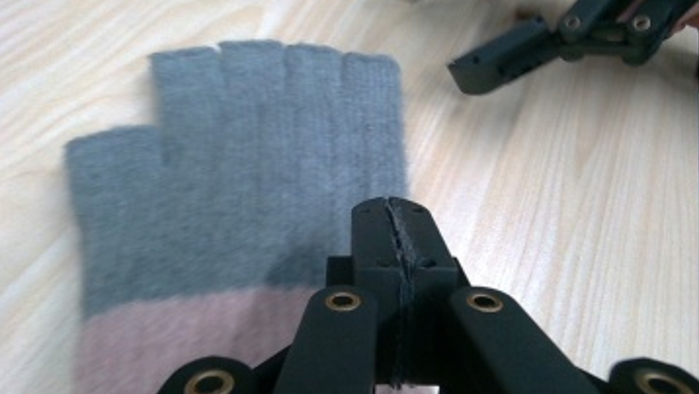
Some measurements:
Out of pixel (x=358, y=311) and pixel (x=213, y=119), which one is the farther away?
pixel (x=213, y=119)
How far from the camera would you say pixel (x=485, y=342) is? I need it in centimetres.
6.2 cm
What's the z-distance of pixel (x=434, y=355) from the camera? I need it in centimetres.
8.1 cm
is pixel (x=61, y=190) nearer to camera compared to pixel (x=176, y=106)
yes
